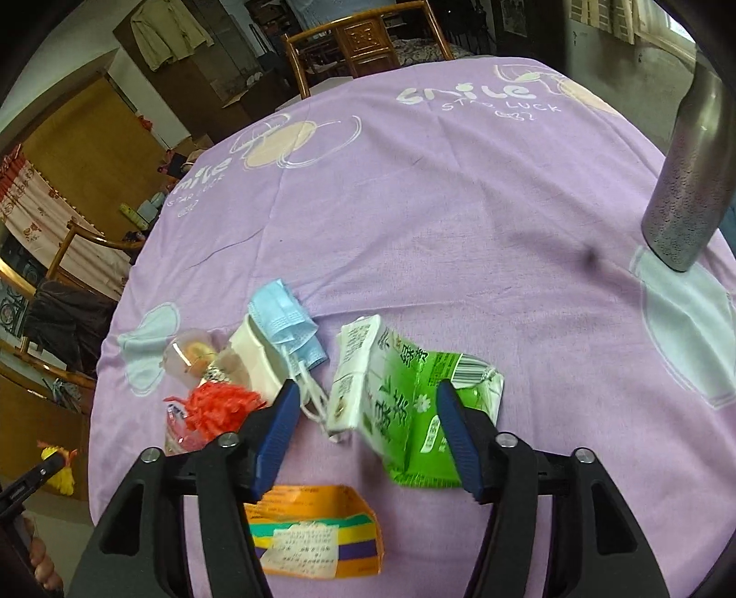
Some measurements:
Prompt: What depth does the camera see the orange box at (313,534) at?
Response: Roughly 13.4 cm

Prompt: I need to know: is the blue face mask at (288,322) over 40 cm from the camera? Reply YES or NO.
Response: NO

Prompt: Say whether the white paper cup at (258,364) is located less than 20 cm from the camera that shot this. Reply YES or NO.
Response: YES

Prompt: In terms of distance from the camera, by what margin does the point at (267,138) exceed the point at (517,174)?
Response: Roughly 25.3 cm

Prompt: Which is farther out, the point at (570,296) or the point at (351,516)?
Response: The point at (570,296)

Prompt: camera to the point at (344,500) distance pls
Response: Roughly 13.1 cm

